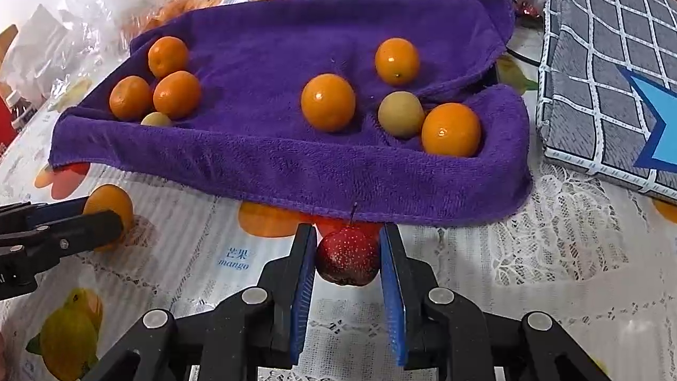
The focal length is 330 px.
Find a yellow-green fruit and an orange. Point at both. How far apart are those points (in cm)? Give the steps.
Yellow-green fruit: at (401, 113), depth: about 17.5 cm
Orange: at (328, 99), depth: about 18.2 cm
Gap across the image: about 4.1 cm
Depth gap = 18.2 - 17.5 = 0.7 cm
Straight-line distance = sqrt(gap across the image^2 + depth gap^2) = sqrt(4.1^2 + 0.7^2) = 4.2 cm
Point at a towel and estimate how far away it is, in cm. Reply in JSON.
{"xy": [248, 145], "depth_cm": 15.1}
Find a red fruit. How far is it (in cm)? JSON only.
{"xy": [348, 257], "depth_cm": 10.8}
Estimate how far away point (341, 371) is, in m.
0.11
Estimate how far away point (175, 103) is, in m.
0.22
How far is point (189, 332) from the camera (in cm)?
6.6
